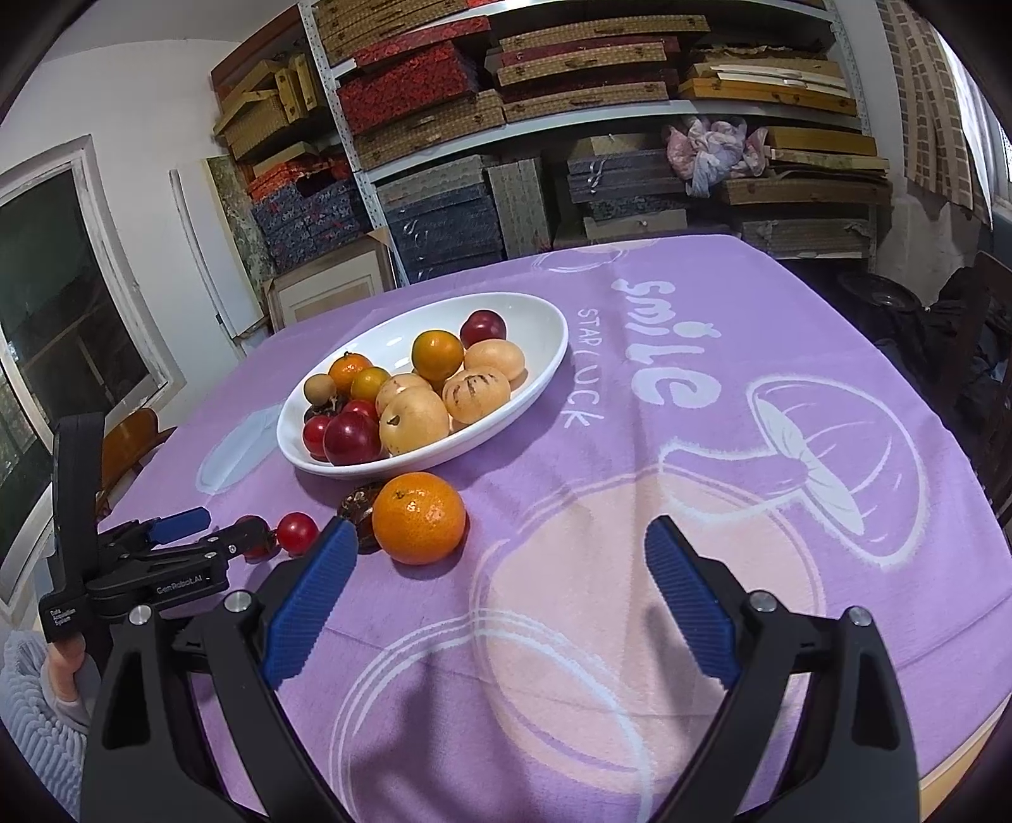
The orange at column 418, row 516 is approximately 5 centimetres in width.
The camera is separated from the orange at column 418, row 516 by 17 centimetres.
